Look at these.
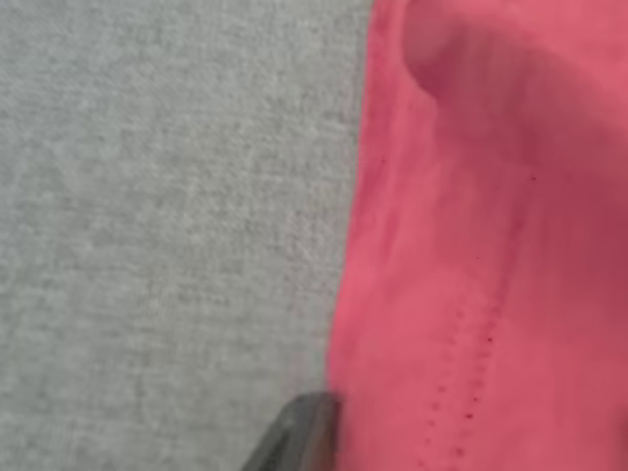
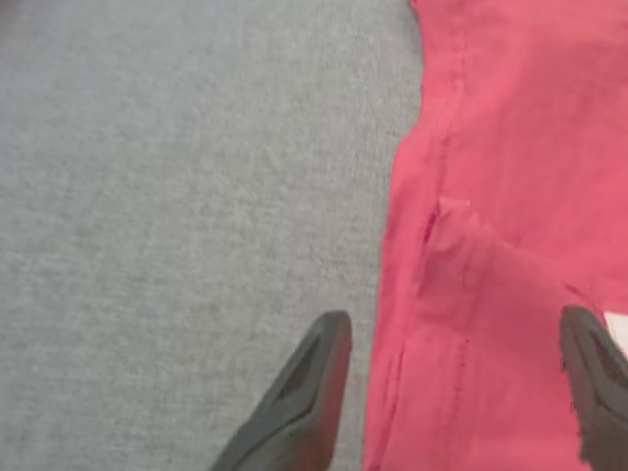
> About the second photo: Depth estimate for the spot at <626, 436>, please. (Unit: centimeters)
6.6
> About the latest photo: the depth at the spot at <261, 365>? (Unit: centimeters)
14.3
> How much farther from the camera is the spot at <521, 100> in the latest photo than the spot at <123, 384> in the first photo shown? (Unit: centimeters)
7.6
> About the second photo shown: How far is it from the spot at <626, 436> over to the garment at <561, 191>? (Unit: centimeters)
11.6
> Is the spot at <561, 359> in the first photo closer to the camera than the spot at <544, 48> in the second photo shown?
yes
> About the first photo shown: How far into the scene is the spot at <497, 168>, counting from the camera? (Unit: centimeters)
11.4
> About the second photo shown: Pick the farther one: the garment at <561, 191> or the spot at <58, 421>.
garment at <561, 191>
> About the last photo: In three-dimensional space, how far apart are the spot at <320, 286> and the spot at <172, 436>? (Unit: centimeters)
5.3
